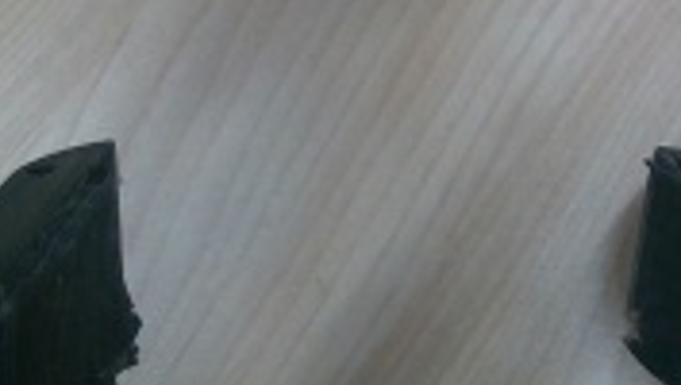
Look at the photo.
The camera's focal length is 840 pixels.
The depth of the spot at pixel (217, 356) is 6.7 inches.
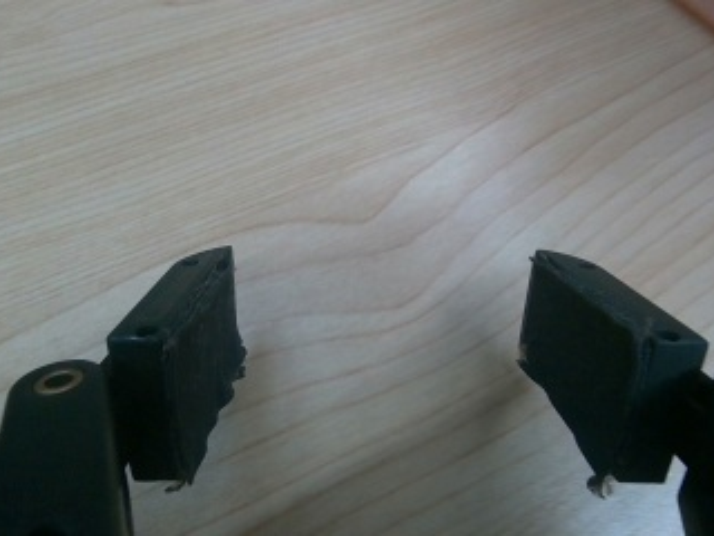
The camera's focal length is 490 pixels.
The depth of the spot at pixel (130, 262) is 4.8 inches.
